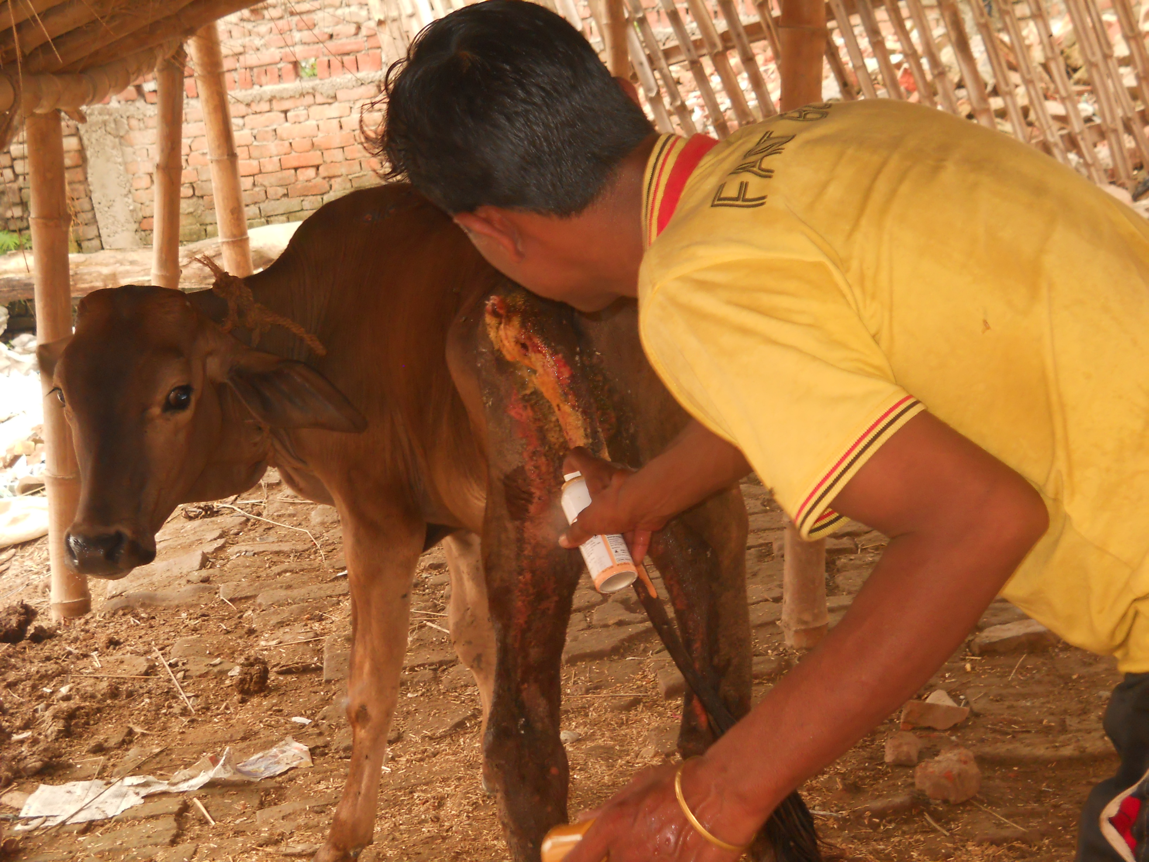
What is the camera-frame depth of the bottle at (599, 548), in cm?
215.3
